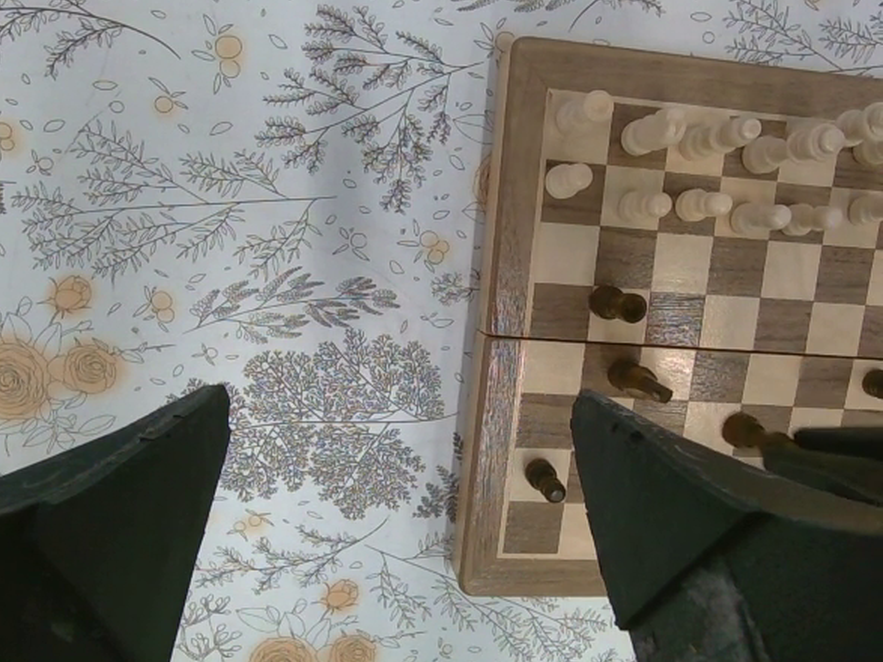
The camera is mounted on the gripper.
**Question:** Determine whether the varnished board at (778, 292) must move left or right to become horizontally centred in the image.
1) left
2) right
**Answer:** 1) left

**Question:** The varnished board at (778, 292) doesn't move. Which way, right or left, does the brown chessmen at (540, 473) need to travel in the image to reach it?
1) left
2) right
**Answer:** 2) right

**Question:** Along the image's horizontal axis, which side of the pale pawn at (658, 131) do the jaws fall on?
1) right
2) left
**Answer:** 2) left

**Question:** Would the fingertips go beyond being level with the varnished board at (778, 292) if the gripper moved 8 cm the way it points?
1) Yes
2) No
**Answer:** 2) No

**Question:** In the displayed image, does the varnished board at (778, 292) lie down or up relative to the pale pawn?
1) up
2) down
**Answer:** 2) down

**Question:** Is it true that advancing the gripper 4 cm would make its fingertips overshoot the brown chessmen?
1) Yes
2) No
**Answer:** 2) No

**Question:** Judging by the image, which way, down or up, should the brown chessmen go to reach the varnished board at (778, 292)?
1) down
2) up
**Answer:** 2) up

